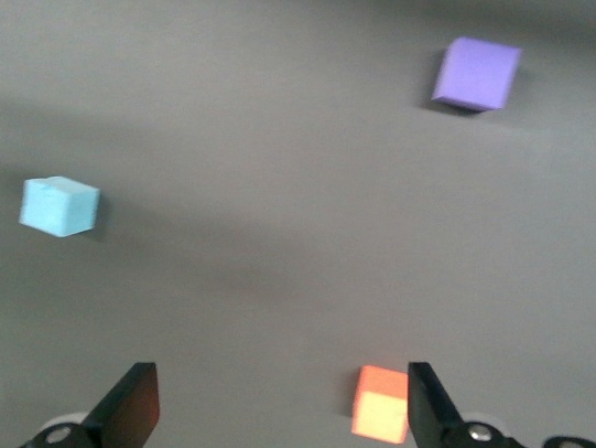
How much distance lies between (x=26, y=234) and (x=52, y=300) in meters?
0.10

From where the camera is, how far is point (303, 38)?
1.677 feet

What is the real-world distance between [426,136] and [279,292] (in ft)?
0.91

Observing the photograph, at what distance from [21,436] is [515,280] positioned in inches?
31.53

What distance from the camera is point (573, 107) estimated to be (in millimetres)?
482

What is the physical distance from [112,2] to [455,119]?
44.9 centimetres

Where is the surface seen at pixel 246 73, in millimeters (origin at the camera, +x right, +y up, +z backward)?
(-64, 186, -529)

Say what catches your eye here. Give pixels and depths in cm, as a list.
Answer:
- orange block (380, 403): 52.7 cm
- purple block (477, 73): 44.2 cm

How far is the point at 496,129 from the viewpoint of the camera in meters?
0.50

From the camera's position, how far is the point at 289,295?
57.9 centimetres

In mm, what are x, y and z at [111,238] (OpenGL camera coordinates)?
(-263, -21, -604)

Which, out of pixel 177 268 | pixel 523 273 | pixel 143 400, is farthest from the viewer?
pixel 177 268

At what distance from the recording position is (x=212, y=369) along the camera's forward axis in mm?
620

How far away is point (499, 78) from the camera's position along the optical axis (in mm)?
437

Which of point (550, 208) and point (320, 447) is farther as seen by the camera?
point (320, 447)

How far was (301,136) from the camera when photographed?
0.53 meters

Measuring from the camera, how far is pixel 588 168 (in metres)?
0.49

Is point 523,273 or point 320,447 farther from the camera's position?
point 320,447
